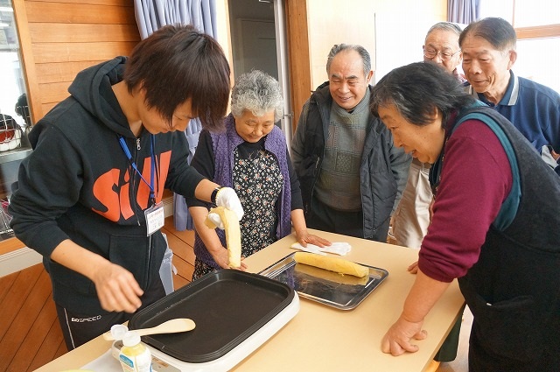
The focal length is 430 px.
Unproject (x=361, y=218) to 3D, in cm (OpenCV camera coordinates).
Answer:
(37, 15, 191)

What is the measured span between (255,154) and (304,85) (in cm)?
175

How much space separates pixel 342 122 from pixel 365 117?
0.10 metres

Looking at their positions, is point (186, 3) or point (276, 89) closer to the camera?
point (276, 89)

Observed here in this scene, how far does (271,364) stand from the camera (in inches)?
37.5

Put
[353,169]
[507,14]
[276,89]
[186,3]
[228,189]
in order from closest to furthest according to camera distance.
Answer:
[228,189] → [276,89] → [353,169] → [186,3] → [507,14]

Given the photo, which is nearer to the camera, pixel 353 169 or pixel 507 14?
pixel 353 169

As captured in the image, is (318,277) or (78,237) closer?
(78,237)

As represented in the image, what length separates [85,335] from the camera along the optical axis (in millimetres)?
1202

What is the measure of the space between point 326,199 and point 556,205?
3.54ft

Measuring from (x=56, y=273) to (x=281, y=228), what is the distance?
2.76 ft

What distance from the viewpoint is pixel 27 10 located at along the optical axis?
180 cm

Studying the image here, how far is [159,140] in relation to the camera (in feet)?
4.12

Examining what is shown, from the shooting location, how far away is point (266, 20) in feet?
11.0

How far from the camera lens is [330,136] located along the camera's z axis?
1905 millimetres

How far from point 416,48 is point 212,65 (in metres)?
4.10

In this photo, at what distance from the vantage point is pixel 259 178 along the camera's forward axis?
1660 mm

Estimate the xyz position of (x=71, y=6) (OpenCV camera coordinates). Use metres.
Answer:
(-0.95, -0.81, 1.93)

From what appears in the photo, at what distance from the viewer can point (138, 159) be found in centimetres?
119

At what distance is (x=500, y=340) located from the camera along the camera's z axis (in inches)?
41.8

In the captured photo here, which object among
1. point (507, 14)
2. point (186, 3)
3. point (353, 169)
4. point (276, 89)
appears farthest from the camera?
point (507, 14)

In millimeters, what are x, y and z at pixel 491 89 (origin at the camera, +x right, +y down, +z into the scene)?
(836, -381, 1686)

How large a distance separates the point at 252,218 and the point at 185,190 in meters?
0.35
